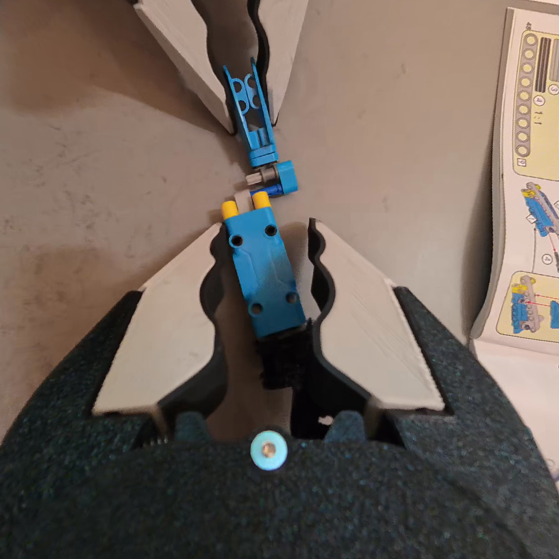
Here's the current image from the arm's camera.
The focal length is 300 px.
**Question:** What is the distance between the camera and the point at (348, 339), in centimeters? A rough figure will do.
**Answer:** Approx. 8 cm.

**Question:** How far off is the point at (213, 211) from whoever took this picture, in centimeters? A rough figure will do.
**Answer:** Approx. 16 cm.

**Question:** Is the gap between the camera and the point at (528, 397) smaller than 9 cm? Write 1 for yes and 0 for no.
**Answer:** 0

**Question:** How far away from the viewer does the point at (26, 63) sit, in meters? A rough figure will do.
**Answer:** Approx. 0.16 m.

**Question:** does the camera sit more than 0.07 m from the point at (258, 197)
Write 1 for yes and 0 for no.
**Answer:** 1

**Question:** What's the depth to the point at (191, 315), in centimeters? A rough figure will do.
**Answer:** Approx. 8 cm.

